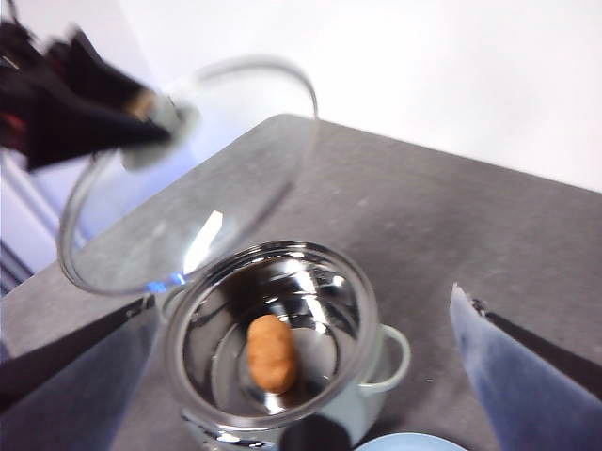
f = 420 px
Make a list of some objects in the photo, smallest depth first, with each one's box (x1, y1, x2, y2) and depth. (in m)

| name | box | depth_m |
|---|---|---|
| orange sweet potato | [247, 315, 297, 394] | 0.464 |
| metal pot | [166, 241, 410, 449] | 0.512 |

